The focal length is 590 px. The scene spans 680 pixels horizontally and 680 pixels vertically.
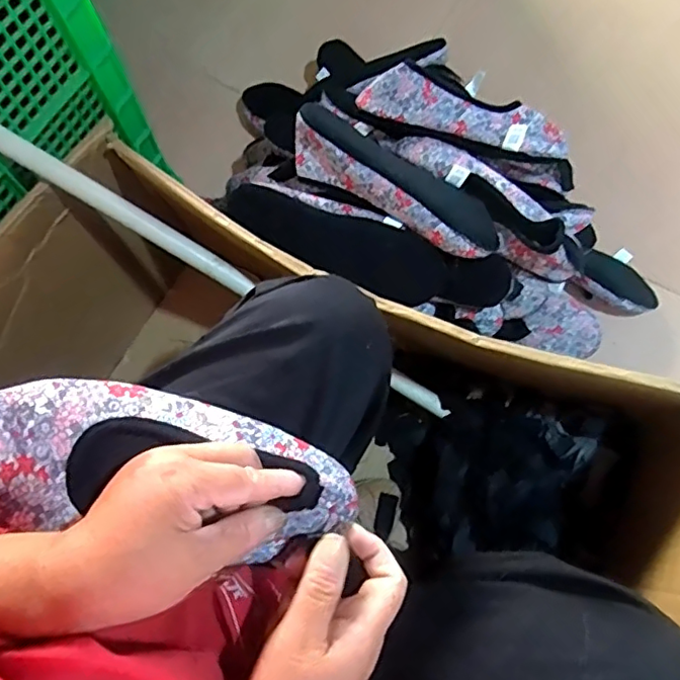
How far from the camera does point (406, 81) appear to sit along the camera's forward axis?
0.678 metres

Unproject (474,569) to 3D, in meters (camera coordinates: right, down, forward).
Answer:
(0.110, 0.187, 0.482)

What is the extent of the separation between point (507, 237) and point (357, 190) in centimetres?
18.5

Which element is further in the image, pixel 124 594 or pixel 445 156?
pixel 445 156

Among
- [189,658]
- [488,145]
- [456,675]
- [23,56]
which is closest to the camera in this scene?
[189,658]

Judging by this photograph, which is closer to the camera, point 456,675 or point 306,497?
point 306,497

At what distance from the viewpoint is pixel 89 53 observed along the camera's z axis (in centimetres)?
66.0

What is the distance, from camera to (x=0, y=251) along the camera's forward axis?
619 mm

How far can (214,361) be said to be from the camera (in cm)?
41.5

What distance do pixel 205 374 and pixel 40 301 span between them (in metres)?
0.463

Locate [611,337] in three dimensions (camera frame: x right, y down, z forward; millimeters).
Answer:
(406, -4, 881)

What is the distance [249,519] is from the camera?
1.082 feet

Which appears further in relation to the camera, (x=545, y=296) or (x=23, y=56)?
(x=545, y=296)

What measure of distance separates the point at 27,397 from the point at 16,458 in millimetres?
38

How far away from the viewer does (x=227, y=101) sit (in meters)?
0.984

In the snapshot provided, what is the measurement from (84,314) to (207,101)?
1.368 ft

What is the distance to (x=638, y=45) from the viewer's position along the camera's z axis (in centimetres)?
109.8

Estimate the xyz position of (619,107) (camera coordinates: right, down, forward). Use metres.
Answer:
(0.491, -0.407, 1.033)

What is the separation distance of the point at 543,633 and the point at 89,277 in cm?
66.3

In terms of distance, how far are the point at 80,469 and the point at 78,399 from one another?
0.142ft

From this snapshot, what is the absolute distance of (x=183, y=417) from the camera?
0.374m

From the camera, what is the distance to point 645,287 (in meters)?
0.849

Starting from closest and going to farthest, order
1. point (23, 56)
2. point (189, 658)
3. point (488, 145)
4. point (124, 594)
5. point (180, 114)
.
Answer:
point (124, 594)
point (189, 658)
point (23, 56)
point (488, 145)
point (180, 114)
